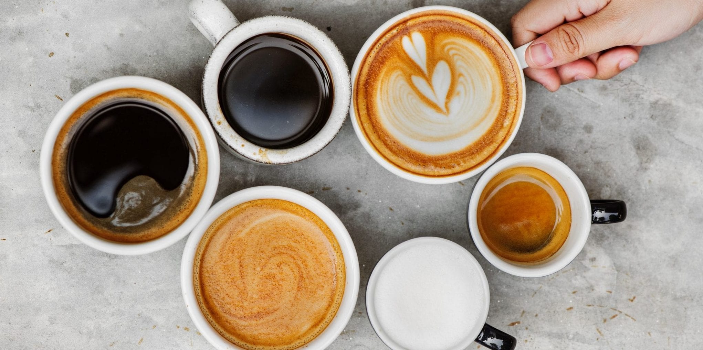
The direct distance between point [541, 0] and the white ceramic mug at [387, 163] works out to 12.9 cm.
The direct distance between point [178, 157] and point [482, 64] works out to 17.1 cm.
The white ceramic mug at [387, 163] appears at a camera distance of 29.9 cm.
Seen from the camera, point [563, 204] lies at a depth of 32.6 cm.
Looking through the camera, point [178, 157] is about 28.6 cm away.
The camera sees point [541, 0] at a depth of 31.6 cm.
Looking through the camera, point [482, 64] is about 31.0 cm away.
